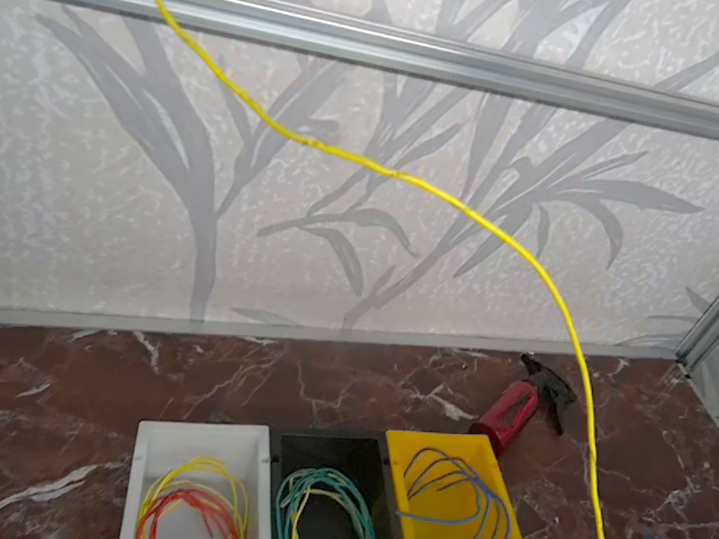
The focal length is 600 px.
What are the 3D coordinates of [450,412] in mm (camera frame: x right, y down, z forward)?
(119, 171, 787)

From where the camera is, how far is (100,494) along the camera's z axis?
60.0 cm

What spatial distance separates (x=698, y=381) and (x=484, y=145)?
2.045ft

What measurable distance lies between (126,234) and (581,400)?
64.3 centimetres

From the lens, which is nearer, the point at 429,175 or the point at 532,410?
the point at 429,175

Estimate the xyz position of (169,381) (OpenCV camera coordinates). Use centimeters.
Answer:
(-21.7, 11.8, 70.8)

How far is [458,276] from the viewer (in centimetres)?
84.5

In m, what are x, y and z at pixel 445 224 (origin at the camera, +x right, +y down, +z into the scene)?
(0.113, -0.056, 0.781)

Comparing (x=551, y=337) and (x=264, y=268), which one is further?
(x=551, y=337)

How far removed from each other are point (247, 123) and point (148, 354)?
0.284 metres

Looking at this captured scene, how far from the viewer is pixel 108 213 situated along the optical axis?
2.237 feet

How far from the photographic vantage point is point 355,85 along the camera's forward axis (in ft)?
2.079

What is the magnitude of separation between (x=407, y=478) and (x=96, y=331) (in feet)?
1.297

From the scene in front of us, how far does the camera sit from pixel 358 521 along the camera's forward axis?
2.033 feet

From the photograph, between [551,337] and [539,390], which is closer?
[539,390]

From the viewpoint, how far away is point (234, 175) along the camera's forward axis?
679 mm

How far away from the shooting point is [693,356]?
1017mm

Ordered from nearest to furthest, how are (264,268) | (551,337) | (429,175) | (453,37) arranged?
(453,37), (429,175), (264,268), (551,337)

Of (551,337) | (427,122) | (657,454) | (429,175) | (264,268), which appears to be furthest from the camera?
(551,337)

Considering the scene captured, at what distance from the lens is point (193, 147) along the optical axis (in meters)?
0.648

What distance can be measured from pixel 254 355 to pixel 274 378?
4.0 cm

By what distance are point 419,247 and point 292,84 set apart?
0.915 feet

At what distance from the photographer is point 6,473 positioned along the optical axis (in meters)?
0.592
